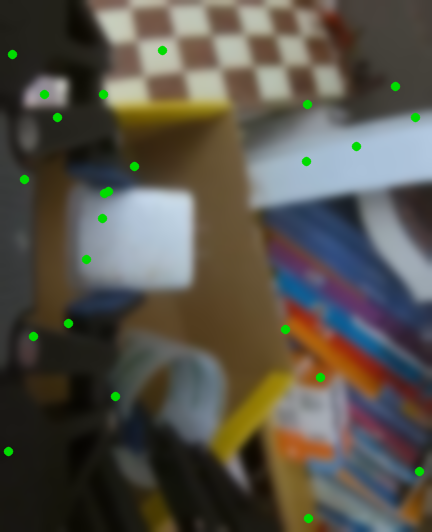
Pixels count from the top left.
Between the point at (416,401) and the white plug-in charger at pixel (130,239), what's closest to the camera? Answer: The white plug-in charger at pixel (130,239)
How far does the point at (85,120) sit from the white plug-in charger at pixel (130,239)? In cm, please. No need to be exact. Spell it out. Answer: Six centimetres
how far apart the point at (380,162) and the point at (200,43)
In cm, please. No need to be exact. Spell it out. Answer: Seventeen centimetres
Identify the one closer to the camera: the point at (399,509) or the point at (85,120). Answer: The point at (85,120)
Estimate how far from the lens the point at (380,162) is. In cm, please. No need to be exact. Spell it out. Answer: Twenty-four centimetres
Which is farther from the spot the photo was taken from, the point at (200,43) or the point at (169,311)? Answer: The point at (169,311)
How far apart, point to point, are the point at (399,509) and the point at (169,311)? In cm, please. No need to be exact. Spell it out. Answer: Forty-five centimetres
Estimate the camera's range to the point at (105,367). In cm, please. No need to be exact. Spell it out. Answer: Ten centimetres
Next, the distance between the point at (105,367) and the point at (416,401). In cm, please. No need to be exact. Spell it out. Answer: Forty-one centimetres
